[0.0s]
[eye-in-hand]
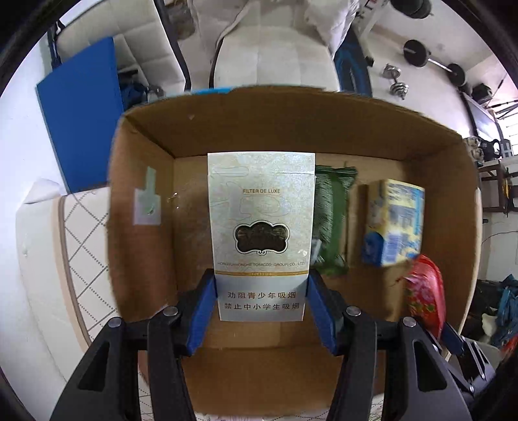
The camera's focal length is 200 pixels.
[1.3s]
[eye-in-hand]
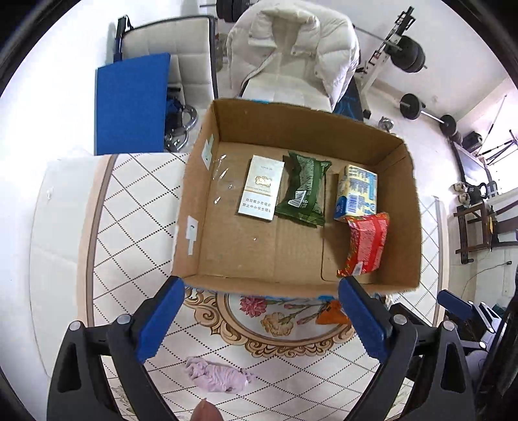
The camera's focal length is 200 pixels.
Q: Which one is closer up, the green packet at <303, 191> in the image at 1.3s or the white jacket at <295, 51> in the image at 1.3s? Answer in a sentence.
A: The green packet sits closer.
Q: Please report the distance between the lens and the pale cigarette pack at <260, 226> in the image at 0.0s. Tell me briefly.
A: Roughly 9.9 cm.
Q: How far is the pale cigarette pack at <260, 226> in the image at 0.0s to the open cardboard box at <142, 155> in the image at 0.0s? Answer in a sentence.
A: They're about 12.0 cm apart.
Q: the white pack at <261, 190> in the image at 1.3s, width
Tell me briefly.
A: 5.3 cm wide.
